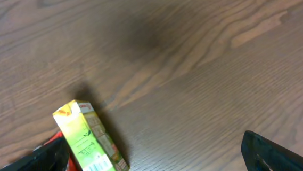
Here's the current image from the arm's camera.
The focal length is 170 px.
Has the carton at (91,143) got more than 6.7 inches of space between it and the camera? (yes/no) yes
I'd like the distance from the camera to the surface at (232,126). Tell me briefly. It's roughly 11.1 inches from the lens.
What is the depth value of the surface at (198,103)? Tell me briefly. The depth is 11.4 inches.
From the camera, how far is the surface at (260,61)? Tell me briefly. 11.6 inches or so.
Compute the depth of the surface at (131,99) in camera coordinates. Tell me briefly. Roughly 11.7 inches.
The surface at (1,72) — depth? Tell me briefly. That's 12.6 inches.
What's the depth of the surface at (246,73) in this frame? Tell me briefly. Looks like 11.6 inches.
